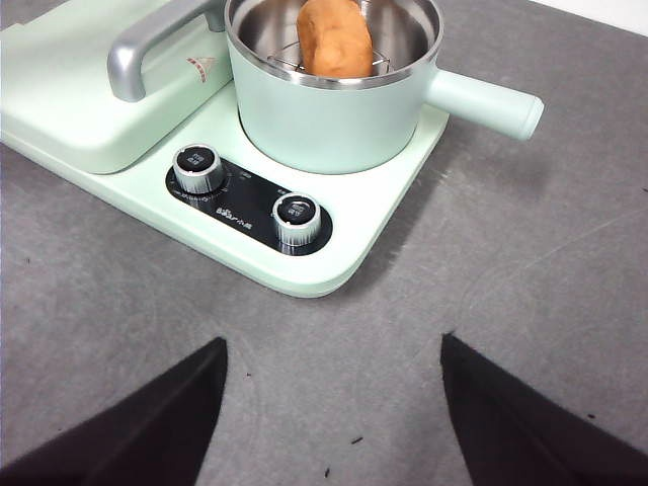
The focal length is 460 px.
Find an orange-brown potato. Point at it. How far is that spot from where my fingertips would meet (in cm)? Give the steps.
Where the fingertips would meet: at (335, 351), depth ≈ 12.3 cm
Orange-brown potato: at (334, 37), depth ≈ 32.3 cm
Ahead = object depth - fingertip depth = 32.3 - 12.3 = 20.0 cm
Right of the fingertips ≈ 0.1 cm
Down from the fingertips ≈ -17.3 cm
Straight-line distance = √(ahead² + right² + down²) = √(20.0² + 0.1² + (-17.3)²) = 26.4 cm
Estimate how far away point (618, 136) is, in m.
0.488
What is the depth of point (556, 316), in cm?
36.1
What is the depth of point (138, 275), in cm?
36.1
